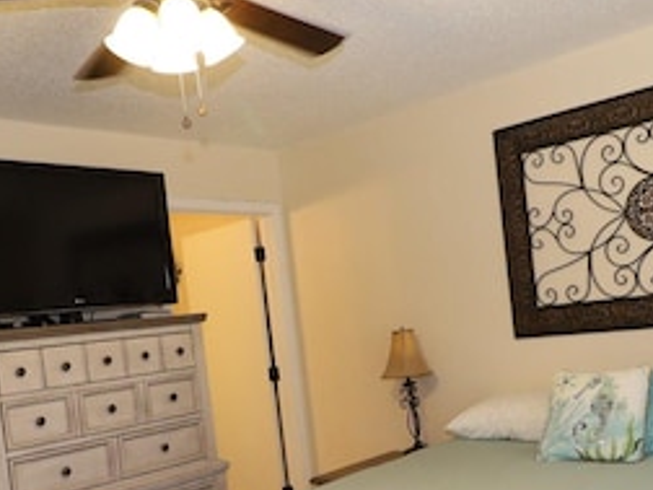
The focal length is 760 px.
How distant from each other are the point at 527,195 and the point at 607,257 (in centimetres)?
49

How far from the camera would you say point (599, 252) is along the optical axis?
3305 millimetres

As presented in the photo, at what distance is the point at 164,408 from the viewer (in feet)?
11.4

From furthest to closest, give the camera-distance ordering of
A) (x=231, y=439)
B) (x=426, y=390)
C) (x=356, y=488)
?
(x=231, y=439)
(x=426, y=390)
(x=356, y=488)

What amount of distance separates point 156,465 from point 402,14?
215 cm

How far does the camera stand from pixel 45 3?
1.93m

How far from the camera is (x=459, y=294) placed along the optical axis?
384cm

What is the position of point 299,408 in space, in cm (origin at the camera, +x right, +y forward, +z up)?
(-15, 456, -100)

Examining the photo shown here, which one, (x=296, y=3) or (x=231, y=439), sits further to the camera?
(x=231, y=439)

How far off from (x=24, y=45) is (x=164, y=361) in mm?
1427

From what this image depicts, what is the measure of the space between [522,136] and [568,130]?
0.24 m

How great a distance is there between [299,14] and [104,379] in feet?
5.58

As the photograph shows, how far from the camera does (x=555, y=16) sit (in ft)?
9.80

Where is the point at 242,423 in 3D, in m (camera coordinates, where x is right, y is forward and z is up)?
(-0.53, 4.86, -1.16)

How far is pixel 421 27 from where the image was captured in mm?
2992

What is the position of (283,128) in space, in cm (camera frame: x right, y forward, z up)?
(-21, 425, 61)

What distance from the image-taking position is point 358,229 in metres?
4.30

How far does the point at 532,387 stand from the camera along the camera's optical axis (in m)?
3.53

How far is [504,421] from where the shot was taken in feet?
10.3

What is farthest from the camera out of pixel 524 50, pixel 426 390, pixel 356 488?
pixel 426 390

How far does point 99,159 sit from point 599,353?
8.43ft

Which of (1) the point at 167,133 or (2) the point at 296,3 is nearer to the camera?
(2) the point at 296,3

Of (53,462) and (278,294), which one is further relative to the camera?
(278,294)
